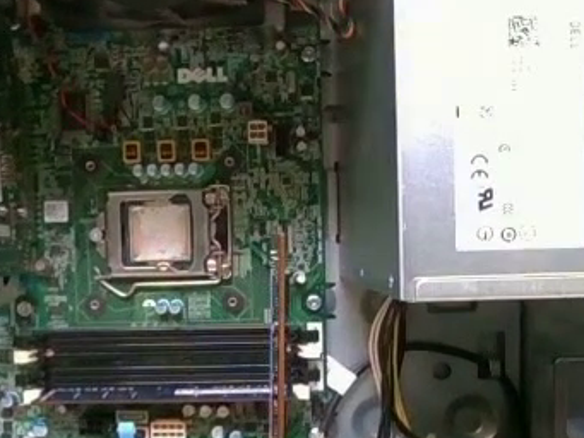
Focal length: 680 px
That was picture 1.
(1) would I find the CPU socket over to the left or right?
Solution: left
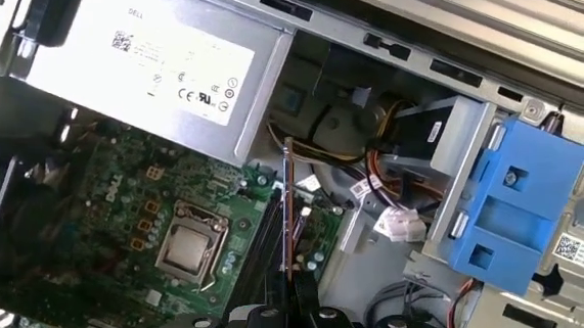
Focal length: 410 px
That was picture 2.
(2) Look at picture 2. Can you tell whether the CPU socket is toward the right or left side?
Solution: left
